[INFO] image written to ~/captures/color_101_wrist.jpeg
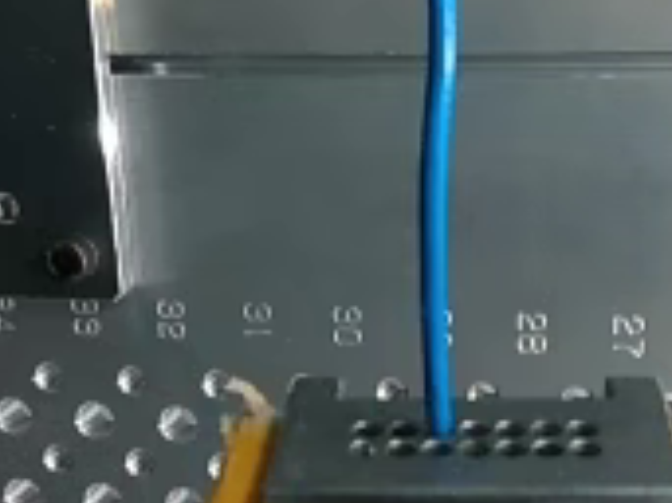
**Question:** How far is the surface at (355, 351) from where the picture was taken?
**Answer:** 255 mm

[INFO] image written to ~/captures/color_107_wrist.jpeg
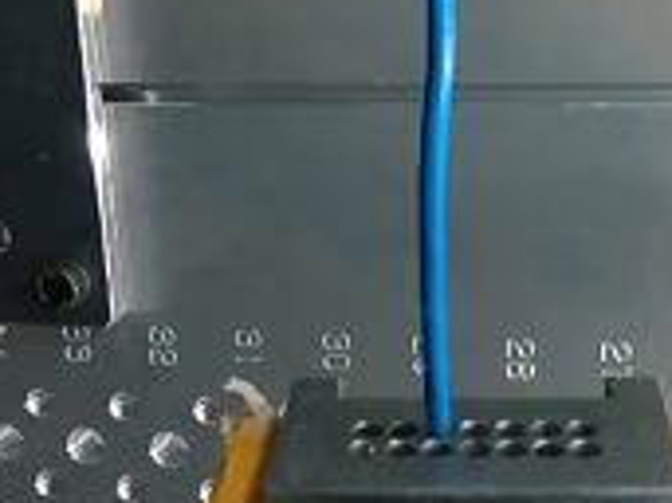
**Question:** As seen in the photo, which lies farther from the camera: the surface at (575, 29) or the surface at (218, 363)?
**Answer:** The surface at (218, 363)

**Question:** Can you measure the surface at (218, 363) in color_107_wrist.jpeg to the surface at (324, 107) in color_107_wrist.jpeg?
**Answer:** 62 mm

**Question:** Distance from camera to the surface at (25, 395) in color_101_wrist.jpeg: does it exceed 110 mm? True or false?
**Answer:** True

